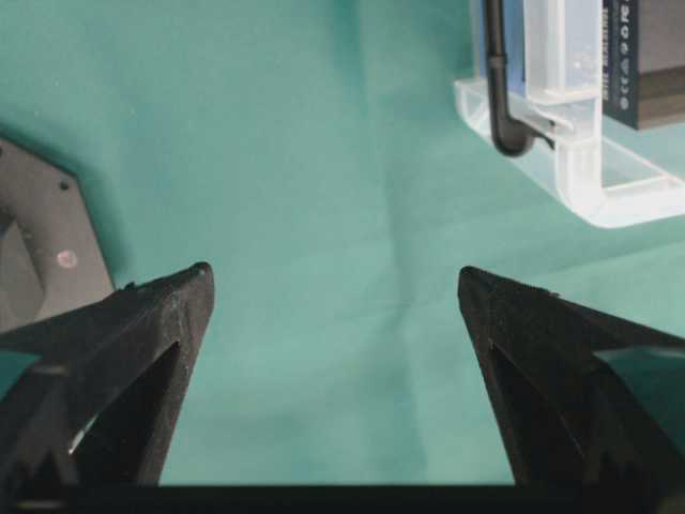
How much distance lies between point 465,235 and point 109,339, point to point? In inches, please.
approx. 15.2 in
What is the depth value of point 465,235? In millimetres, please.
approx. 473 mm
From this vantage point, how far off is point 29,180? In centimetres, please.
approx. 39.2 cm
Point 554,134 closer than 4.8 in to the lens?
no
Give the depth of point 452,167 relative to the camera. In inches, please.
approx. 17.8 in
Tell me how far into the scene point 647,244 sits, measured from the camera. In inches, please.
approx. 19.8 in
